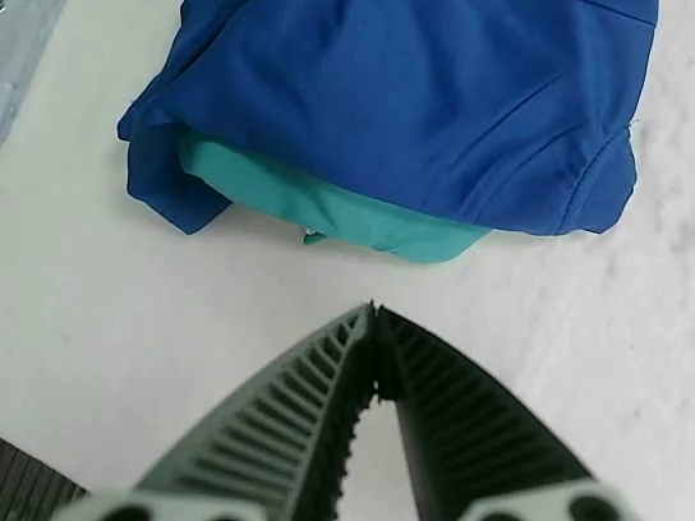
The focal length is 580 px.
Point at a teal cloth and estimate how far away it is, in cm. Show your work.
Position in the image: (259, 183)
Edges: (182, 165), (456, 255)
Size in the image = √((456 − 182)² + (255 − 165)²) = 288 px
Actual size ≈ 13.6 cm
Depth = focal length × actual size ÷ size in the image = 580 × 13.6 ÷ 288 = 27.4 cm
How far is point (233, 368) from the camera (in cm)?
31.5
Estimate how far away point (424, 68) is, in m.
0.259
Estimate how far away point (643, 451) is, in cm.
26.4
